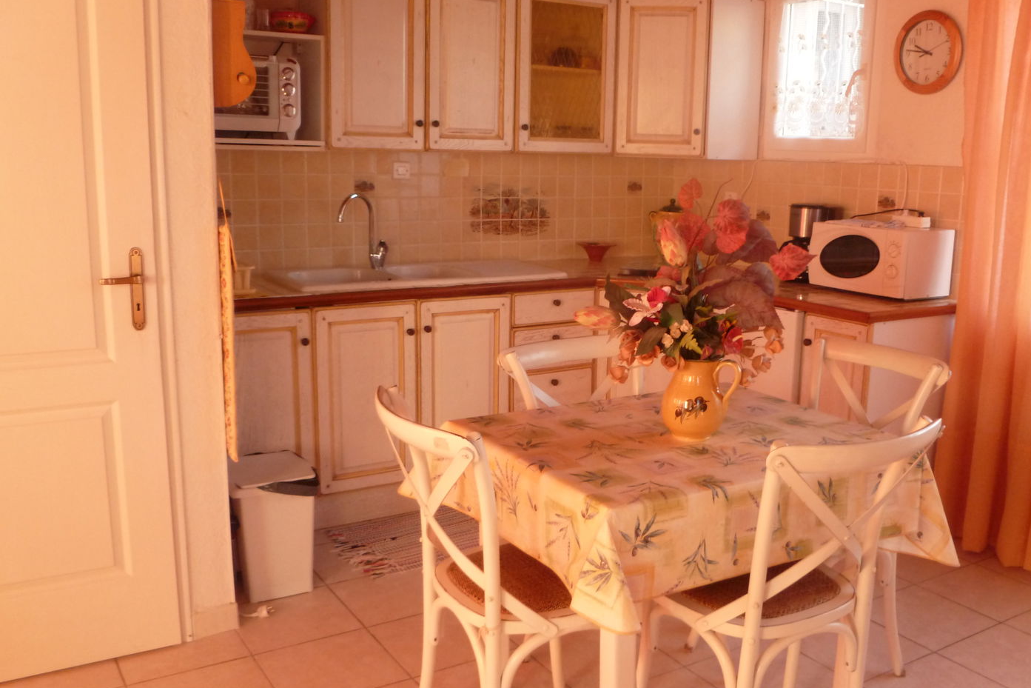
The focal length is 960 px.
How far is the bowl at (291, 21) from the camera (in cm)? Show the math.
Endpoints: (268, 18), (314, 22)
Physical size: about 17.2 cm
Size in the image = sqrt((314 - 268)^2 + (22 - 18)^2) = 46 px
Distance = focal length * physical size / size in the image = 960 * 17.2 / 46 = 359.0 cm
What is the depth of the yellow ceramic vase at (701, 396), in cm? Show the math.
Endpoints: (700, 360), (700, 441)
Physical size: about 19.2 cm
Size in the image = 441 - 360 = 81 px
Distance = focal length * physical size / size in the image = 960 * 19.2 / 81 = 227.6 cm
